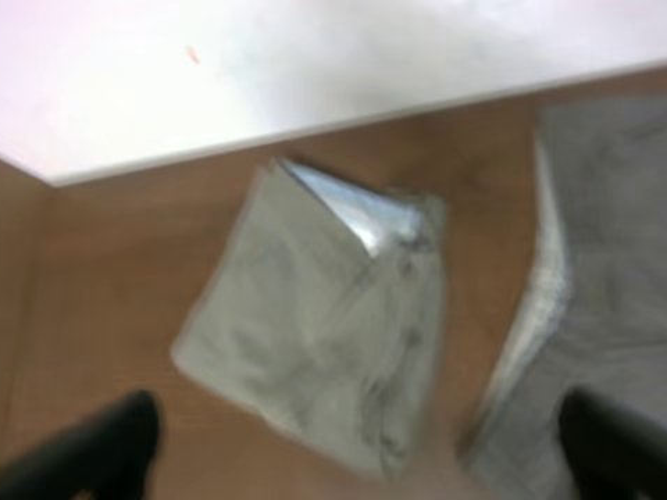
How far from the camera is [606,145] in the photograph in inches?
19.09

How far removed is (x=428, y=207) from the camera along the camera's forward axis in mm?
508

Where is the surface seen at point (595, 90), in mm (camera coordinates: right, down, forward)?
(307, -186, 507)

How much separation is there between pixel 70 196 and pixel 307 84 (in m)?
0.417

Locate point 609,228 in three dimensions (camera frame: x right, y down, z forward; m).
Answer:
(0.292, -0.023, 0.458)

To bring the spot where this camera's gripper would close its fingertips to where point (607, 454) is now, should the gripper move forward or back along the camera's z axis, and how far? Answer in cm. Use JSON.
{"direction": "back", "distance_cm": 2.0}

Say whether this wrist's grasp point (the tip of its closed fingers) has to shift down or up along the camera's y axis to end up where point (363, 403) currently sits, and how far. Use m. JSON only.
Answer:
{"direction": "down", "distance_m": 0.116}

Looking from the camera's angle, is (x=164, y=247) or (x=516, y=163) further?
(x=164, y=247)

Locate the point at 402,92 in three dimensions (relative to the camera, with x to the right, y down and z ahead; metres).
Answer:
(0.083, -0.189, 0.535)

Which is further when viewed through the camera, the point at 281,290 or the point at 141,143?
the point at 141,143

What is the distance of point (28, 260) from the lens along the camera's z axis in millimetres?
663

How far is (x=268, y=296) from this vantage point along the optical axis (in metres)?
0.495

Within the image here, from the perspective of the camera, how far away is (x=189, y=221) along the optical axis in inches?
24.20

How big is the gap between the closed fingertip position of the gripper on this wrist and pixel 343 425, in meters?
0.370

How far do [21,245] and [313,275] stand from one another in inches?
17.69

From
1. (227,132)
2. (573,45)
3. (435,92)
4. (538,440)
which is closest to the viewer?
(538,440)

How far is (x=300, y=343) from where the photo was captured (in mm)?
471

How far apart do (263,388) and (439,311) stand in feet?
0.652

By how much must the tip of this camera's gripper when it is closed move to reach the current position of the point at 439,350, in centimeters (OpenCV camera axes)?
(10.8, 7.3, 37.6)

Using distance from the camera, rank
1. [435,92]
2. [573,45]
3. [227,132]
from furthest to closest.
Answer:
1. [227,132]
2. [435,92]
3. [573,45]

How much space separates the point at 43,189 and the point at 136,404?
734 millimetres

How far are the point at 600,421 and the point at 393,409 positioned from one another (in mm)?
388

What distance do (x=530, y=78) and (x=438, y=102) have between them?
0.359ft

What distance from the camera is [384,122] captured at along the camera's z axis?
0.575m

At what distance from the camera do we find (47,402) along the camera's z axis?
0.593m

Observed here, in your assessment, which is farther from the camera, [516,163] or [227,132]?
[227,132]

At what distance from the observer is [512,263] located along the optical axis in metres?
0.477
